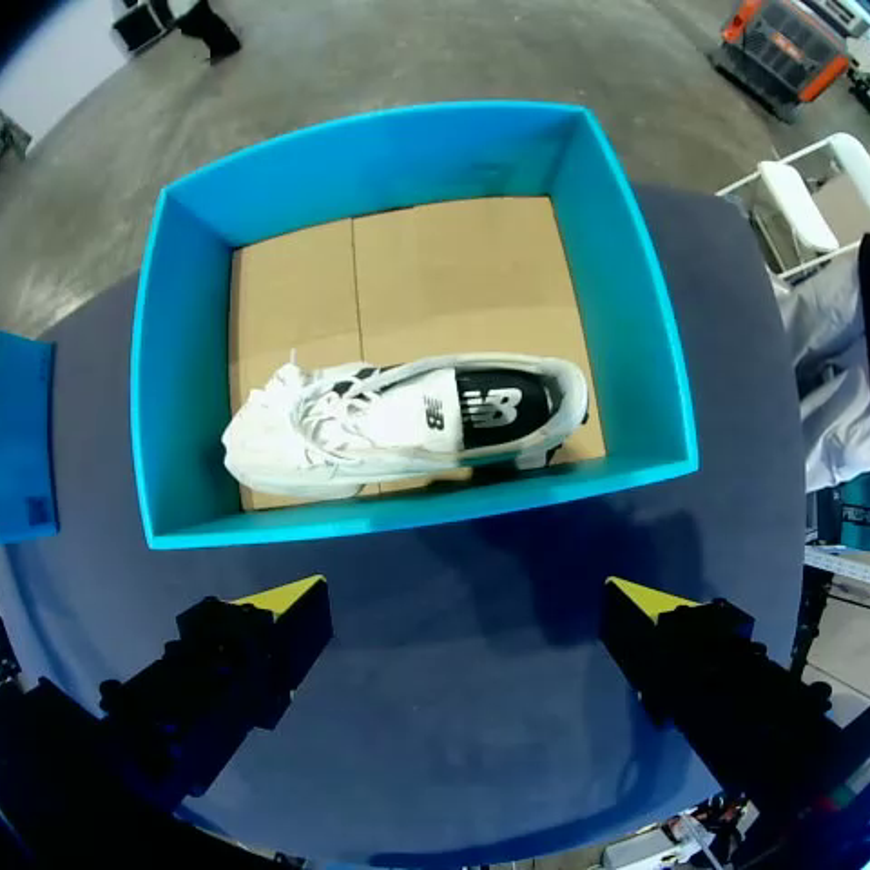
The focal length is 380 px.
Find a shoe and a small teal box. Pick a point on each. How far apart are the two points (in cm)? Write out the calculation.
Shoe: at (336, 430), depth ~ 24.6 cm
Small teal box: at (399, 158), depth ~ 26.0 cm
Offset in the image plane ~ 24.2 cm
Depth offset = 26.0 - 24.6 = 1.4 cm
Distance = sqrt(offset in the image plane**2 + depth offset**2) = sqrt(24.2**2 + 1.4**2) = 24.2 cm
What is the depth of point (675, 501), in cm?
35.0
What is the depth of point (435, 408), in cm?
23.5
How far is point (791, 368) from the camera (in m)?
0.364
